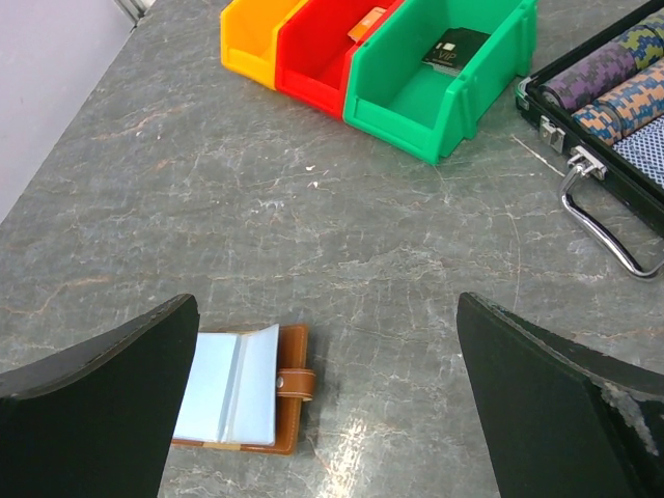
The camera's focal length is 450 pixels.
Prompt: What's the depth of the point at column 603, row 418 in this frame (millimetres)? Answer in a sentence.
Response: The camera is separated from the point at column 603, row 418 by 70 mm.

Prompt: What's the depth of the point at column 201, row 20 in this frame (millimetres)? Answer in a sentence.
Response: The camera is separated from the point at column 201, row 20 by 744 mm.

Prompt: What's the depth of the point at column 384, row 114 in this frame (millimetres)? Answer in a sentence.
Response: The camera is separated from the point at column 384, row 114 by 430 mm.

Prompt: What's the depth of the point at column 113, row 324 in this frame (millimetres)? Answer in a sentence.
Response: The camera is separated from the point at column 113, row 324 by 498 mm.

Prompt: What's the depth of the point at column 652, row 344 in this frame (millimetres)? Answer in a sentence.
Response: The camera is separated from the point at column 652, row 344 by 306 mm.

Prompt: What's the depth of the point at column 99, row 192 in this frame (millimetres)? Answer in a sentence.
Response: The camera is separated from the point at column 99, row 192 by 623 mm.

